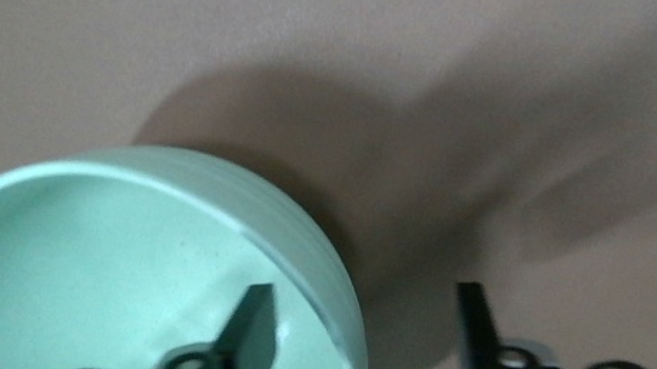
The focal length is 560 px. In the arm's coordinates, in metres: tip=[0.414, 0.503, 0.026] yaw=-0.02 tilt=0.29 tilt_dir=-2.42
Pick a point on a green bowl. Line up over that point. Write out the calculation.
Green bowl: pixel (105, 259)
Where the gripper would land: (366, 306)
Error right in the picture ≈ -0.089 m
Error up in the picture ≈ 0.004 m
Picture right, in the arm's axes = (cos(yaw), sin(yaw)) = (cos(-0.02), sin(-0.02)) = (1.000, -0.020)
Picture up, in the arm's axes = (-sin(yaw), cos(yaw)) = (0.020, 1.000)
Move = error right * picture right + error up * picture up = -0.089 * (1.000, -0.020) + 0.004 * (0.020, 1.000) = (-0.089, 0.006) m
Goal = tip + move = (0.414, 0.503) + (-0.089, 0.006) = (0.325, 0.509) m
Distance to move = sqrt((-0.089)^2 + 0.006^2) = 0.089 m
Lined up before moving (within 0.02 m)? 0.089 >= 0.02, so no
